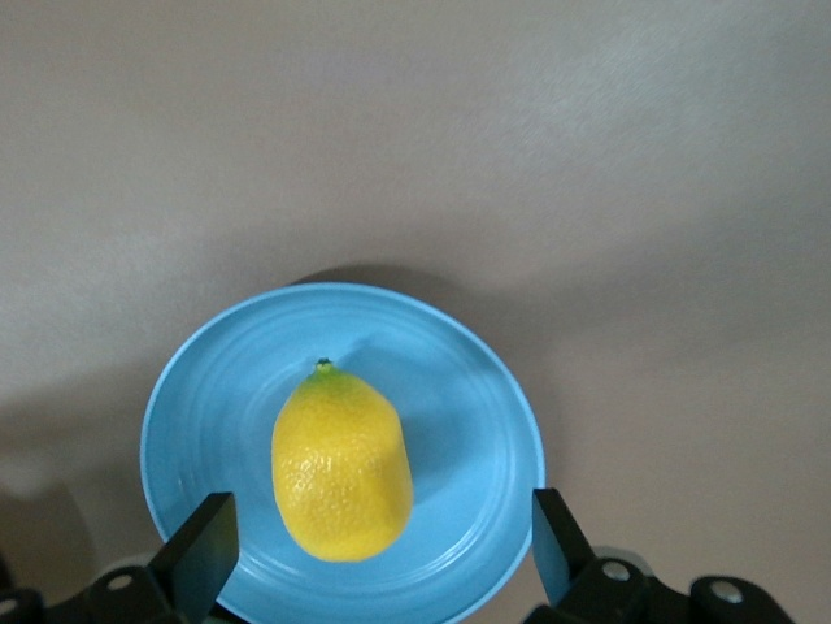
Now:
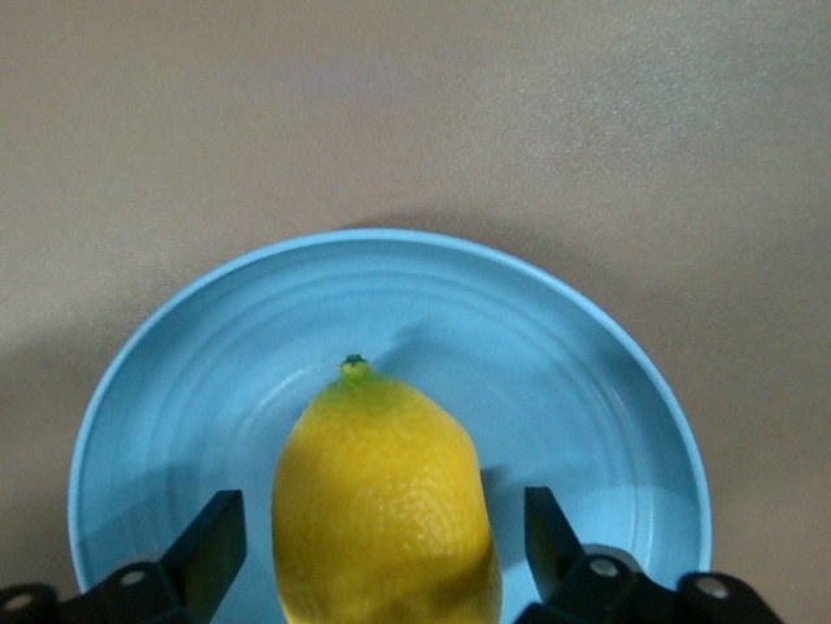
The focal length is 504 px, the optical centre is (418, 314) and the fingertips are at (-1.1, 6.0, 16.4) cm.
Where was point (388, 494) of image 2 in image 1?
[338, 442]
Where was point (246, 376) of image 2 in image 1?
[253, 368]
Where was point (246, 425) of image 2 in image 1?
[253, 400]
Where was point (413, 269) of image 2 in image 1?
[363, 304]
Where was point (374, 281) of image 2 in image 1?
[339, 310]
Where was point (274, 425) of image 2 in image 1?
[272, 400]
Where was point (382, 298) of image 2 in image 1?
[344, 320]
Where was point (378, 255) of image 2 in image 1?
[340, 296]
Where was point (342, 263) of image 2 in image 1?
[317, 299]
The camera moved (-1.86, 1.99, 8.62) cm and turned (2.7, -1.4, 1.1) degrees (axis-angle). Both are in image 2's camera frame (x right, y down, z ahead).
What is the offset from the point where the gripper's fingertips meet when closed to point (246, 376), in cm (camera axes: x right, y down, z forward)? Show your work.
Same point in image 1: (253, 368)
Lens distortion: small
Corrected for the turn = (253, 368) rotated by (-2.7, 1.4, -1.1) degrees = (267, 395)
Disparity in x = 267 - 246 = 21 px
Pixels from centre = 267 - 418 = -151 px
Depth = (focal length * move right - pixels from centre * move ahead) / disparity = (504 * (-1.86) - (-151) * 8.62) / 21 = (-937.44 - (-1301.62)) / 21 = 364.18 / 21 = 17.3 cm
Right of the camera = (x - centre x) * depth / focal length = (246 - 418) * 17.3 / 504 = -5.9 cm
Down from the camera = (y - centre y) * depth / focal length = (376 - 314) * 17.3 / 504 = 2.1 cm
Offset = (right, down, depth) - fingertips = (-5.9, 2.1, 17.3) - (-1.1, 6.0, 16.4) = (-4.8, -3.9, 0.9) cm
Between the fingers? no
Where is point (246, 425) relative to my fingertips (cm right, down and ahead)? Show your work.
Same point in image 1: (253, 400)
Lens distortion: small
Corrected for the turn = (253, 400) rotated by (-2.7, 1.4, -1.1) degrees = (267, 427)
Disparity in x = 267 - 246 = 21 px
Pixels from centre = 267 - 418 = -151 px
Depth = (focal length * move right - pixels from centre * move ahead) / disparity = (504 * (-1.86) - (-151) * 8.62) / 21 = (-937.44 - (-1301.62)) / 21 = 364.18 / 21 = 17.3 cm
Right of the camera = (x - centre x) * depth / focal length = (246 - 418) * 17.3 / 504 = -5.9 cm
Down from the camera = (y - centre y) * depth / focal length = (425 - 314) * 17.3 / 504 = 3.8 cm
Offset = (right, down, depth) - fingertips = (-5.9, 3.8, 17.3) - (-1.1, 6.0, 16.4) = (-4.8, -2.2, 0.9) cm
Between the fingers? no
